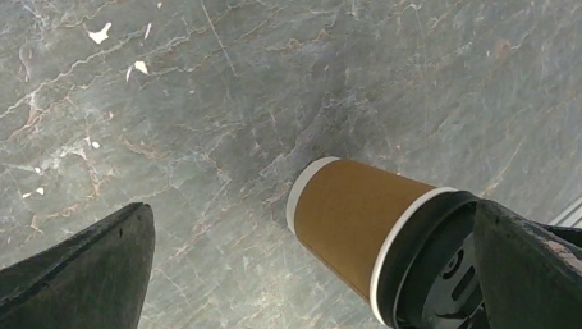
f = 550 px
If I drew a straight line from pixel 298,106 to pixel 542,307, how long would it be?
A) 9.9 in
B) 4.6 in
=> A) 9.9 in
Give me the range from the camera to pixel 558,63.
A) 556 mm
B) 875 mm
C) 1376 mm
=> A) 556 mm
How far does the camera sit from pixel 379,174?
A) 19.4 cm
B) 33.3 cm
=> B) 33.3 cm
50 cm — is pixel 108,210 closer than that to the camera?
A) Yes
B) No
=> A) Yes
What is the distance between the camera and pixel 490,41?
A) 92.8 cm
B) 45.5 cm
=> B) 45.5 cm
